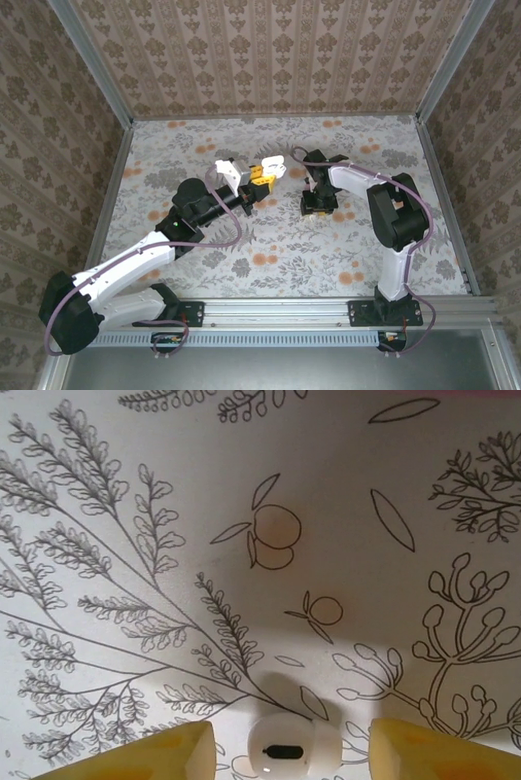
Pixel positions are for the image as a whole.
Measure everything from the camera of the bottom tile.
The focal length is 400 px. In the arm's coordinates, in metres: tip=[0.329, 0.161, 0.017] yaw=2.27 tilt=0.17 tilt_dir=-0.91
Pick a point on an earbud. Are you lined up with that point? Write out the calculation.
Earbud: at (286, 750)
Spot straight below the gripper: (292, 738)
Error right in the picture ≈ 0.000 m
Error up in the picture ≈ 0.005 m, after correcting for the viewing angle (in raw pixels, the point is below the landing spot)
Picture right, in the arm's axes = (cos(yaw), sin(yaw)) = (cos(2.27), sin(2.27)) = (-0.644, 0.765)
Picture up, in the arm's axes = (-sin(yaw), cos(yaw)) = (-0.765, -0.644)
Move = error right × picture right + error up × picture up = 0.000 × (-0.644, 0.765) + 0.005 × (-0.765, -0.644) = (-0.004, -0.003) m
Target = tip + move = (0.329, 0.161) + (-0.004, -0.003) = (0.325, 0.158) m
Distance to move = √((-0.004)² + (-0.003)²) = 0.005 m
Lined up (within 0.02 m)? 0.005 < 0.02, so yes
